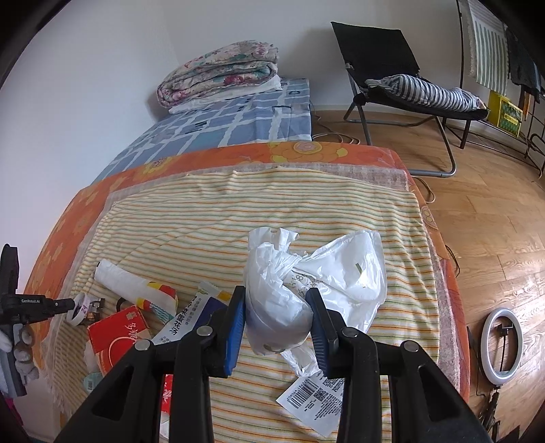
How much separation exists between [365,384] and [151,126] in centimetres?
152.4

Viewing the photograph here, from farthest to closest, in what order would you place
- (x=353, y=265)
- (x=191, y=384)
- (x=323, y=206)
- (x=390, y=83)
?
(x=390, y=83) → (x=323, y=206) → (x=353, y=265) → (x=191, y=384)

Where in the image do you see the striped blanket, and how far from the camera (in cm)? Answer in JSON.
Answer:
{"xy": [273, 211], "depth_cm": 28.7}

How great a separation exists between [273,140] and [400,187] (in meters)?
0.332

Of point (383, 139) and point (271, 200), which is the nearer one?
point (271, 200)

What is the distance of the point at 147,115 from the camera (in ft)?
3.311

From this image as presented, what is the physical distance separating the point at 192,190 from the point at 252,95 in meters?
0.909

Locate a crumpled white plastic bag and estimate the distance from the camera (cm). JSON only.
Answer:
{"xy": [307, 283], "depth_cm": 11.6}

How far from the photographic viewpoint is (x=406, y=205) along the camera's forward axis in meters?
0.265

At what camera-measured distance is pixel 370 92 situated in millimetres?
585

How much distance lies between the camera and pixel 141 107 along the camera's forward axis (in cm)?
94.4

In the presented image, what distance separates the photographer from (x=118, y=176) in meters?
0.539

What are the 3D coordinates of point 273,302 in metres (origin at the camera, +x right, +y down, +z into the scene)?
(0.000, 0.031, 0.096)

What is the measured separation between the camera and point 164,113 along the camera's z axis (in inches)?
45.57

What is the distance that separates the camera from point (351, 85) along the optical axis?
89.2 centimetres

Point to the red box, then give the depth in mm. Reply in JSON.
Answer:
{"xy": [118, 331], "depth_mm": 169}

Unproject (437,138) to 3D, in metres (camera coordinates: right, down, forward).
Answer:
(1.141, -0.688, 1.009)

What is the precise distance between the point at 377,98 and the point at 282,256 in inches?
31.02

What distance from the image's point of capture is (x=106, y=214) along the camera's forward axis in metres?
0.357

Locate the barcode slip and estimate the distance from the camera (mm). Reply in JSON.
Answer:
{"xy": [313, 399], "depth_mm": 141}

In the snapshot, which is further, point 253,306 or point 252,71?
point 252,71
